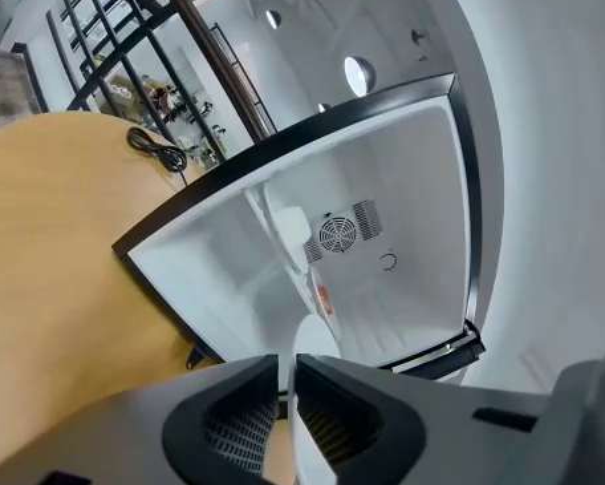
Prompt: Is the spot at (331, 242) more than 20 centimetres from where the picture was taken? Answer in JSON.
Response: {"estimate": true}

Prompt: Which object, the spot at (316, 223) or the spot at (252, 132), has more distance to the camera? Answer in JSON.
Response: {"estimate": "spot at (252, 132)"}

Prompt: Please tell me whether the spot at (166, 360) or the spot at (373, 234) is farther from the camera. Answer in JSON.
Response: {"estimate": "spot at (373, 234)"}

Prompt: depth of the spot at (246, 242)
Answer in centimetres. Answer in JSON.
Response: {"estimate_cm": 43.0}

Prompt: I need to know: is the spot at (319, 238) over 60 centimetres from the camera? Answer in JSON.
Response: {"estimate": false}

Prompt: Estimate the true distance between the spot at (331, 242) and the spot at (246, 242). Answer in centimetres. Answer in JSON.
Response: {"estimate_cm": 18.5}

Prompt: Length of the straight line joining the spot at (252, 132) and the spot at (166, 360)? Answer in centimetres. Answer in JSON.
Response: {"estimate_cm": 84.9}

